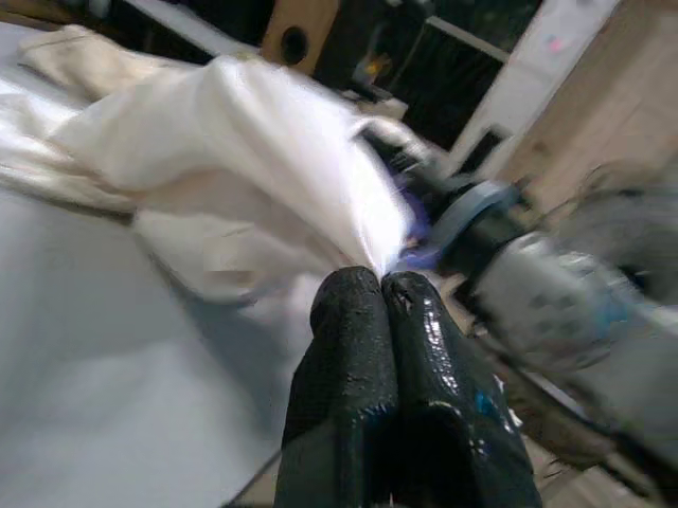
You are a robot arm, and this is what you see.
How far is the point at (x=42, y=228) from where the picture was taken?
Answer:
29.0cm.
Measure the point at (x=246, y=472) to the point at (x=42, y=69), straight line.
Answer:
52.4cm.
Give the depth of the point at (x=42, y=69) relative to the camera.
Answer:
49.8cm.
